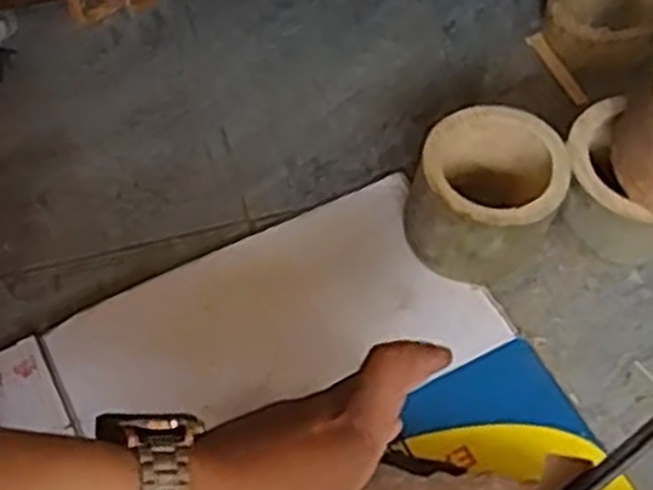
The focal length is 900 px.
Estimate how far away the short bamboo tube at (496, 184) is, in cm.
58.9
